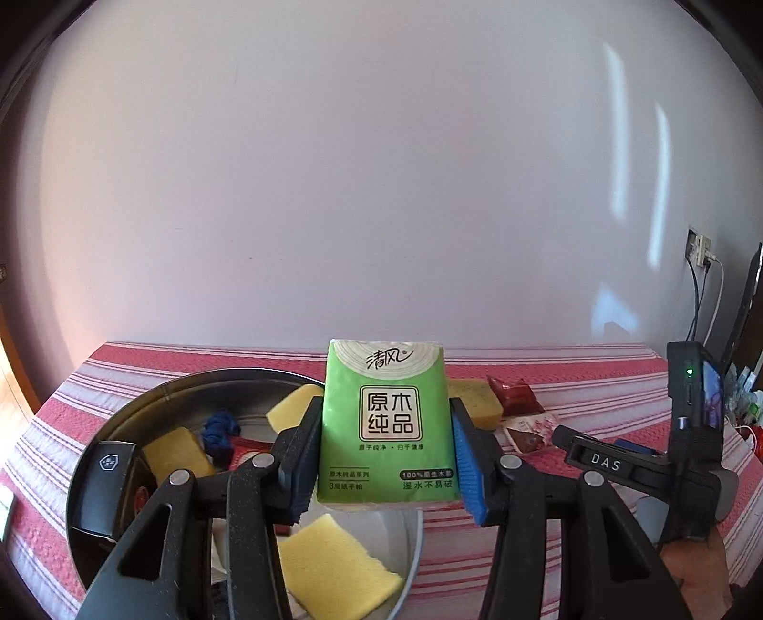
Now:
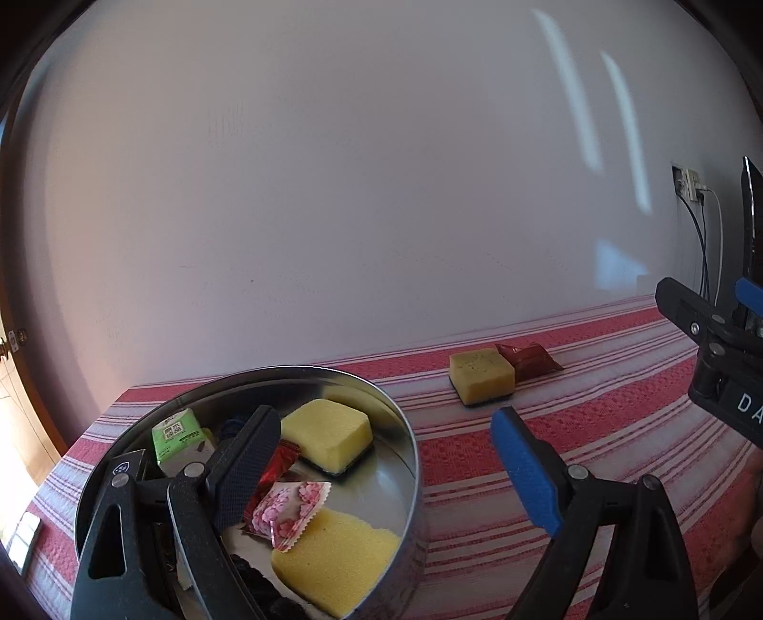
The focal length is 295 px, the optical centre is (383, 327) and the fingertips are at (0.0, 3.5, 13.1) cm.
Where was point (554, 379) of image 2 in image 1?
[534, 420]
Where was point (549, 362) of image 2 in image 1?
[533, 403]
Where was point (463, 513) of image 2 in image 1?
[439, 543]
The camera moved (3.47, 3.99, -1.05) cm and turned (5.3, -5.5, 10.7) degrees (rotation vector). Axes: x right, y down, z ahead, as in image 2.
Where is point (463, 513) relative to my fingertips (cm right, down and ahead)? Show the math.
Match in image 1: (439, 543)
Lens distortion: too large to triangulate
Depth ≈ 16.2 cm
Right of the camera ≈ 5.3 cm
Down from the camera ≈ 12.3 cm
From the fingertips = (right, down, depth) - fingertips = (5.3, 12.3, 16.2) - (0.0, 3.5, 13.1) = (5.3, 8.8, 3.1) cm
Between the fingers? no
